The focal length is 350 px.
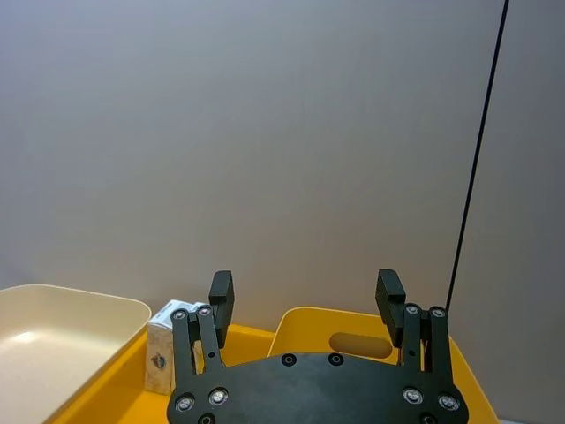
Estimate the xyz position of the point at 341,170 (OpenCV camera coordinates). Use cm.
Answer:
(6.8, -5.0, 41.2)

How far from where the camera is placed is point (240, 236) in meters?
0.456

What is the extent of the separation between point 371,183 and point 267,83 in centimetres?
16.8

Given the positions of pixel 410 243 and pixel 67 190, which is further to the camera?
pixel 67 190

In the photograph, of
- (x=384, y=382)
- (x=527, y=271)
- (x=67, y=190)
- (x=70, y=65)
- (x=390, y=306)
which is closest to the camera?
(x=384, y=382)

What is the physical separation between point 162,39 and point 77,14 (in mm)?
118

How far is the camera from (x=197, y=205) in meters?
0.457

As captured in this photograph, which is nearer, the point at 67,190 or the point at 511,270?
the point at 511,270

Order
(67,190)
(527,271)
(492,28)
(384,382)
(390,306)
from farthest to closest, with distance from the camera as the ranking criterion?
(67,190) → (527,271) → (492,28) → (390,306) → (384,382)

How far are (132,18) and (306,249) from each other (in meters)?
0.353

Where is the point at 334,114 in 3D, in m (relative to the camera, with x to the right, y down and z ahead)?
(0.058, -0.112, 0.399)

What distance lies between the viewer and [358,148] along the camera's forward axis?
40.3 cm

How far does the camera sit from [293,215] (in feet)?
1.430

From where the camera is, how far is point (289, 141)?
16.36 inches

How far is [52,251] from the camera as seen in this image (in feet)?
1.697

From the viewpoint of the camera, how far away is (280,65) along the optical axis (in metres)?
0.397

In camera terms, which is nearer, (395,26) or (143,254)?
(395,26)

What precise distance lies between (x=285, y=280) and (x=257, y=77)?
10.06 inches

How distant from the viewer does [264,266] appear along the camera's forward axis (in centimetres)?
45.9

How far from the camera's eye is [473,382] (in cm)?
33.6

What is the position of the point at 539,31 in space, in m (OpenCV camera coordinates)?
(0.256, -0.181, 0.345)

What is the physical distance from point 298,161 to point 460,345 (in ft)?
1.010

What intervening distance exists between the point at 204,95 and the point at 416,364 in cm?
38.4
